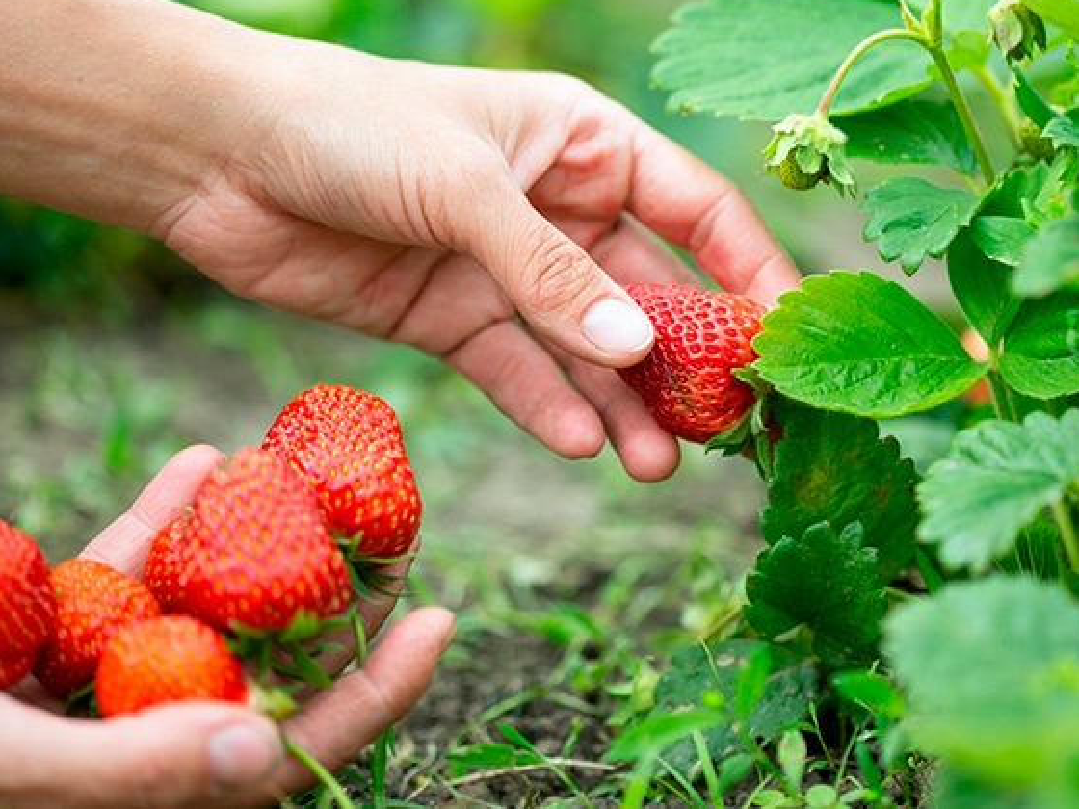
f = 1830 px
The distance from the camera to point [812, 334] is 19.5 in.
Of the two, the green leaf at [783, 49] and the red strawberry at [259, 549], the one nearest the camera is the red strawberry.
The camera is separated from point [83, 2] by 22.5 in.
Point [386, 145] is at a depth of 21.7 in.
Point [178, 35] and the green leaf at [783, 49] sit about 7.5 in from each other.
